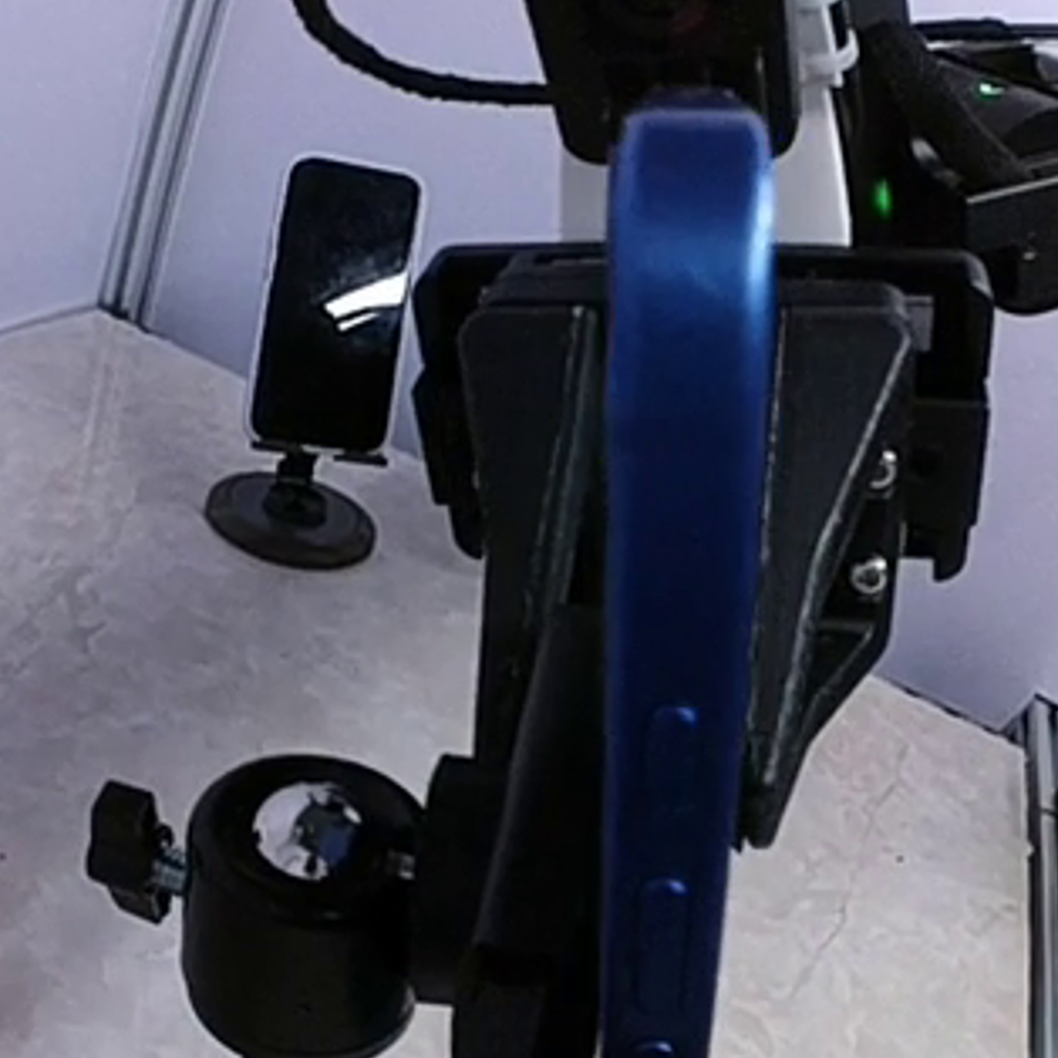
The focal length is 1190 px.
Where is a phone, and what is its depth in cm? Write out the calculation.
Pixel: (348, 217)
Opposite edges: (314, 450), (355, 163)
Size in the image = √((355 - 314)² + (450 - 163)²) = 290 px
True size ≈ 14.6 cm
Depth = focal length × true size / size in the image = 1190 × 14.6 / 290 = 59.9 cm
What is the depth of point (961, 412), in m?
0.19
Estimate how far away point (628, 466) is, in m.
0.06
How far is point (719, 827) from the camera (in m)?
0.07
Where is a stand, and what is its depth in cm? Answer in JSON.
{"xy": [288, 520], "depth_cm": 62.1}
